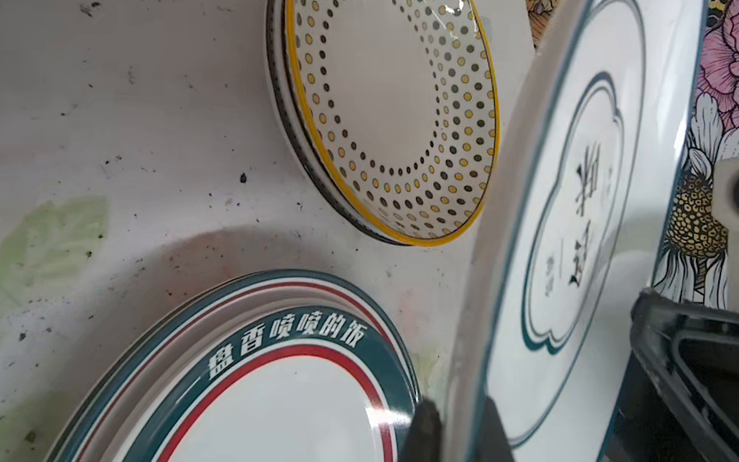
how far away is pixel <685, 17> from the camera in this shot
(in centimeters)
Roughly 13.8 cm from the viewpoint.
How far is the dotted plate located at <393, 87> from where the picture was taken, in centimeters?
Estimated at 33.2 cm.
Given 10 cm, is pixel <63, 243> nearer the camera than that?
No
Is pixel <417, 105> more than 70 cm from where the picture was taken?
No
